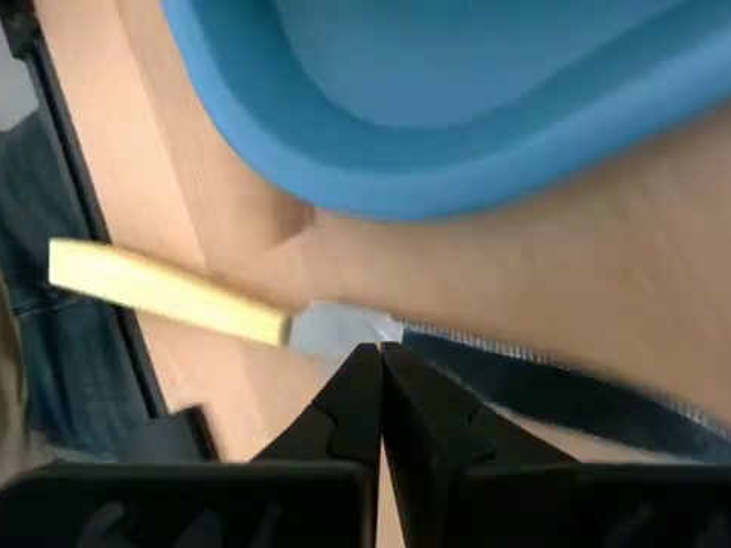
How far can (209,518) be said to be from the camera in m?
0.03

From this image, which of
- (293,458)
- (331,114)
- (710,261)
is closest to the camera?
(293,458)

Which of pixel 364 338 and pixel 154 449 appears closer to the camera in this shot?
pixel 364 338

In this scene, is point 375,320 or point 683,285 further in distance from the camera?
point 375,320

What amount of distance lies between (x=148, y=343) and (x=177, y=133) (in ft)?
0.27

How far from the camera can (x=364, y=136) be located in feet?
0.41

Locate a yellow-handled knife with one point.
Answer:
(220, 309)

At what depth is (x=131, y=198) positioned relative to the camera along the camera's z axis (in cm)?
18.5

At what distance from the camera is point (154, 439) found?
0.18 meters

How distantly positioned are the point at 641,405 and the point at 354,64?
0.11 metres

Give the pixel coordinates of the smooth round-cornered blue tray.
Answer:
(450,168)

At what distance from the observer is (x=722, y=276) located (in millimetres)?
99

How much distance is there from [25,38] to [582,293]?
0.795 ft

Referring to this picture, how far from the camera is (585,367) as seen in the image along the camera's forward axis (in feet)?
0.37

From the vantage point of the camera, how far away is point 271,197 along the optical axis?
15.1 centimetres

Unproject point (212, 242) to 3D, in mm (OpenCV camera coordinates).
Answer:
(-53, -11, 166)

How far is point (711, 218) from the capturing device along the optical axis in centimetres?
9.9

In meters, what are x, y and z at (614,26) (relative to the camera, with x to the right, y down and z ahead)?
(0.051, -0.051, 0.104)

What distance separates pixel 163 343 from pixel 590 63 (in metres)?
0.16
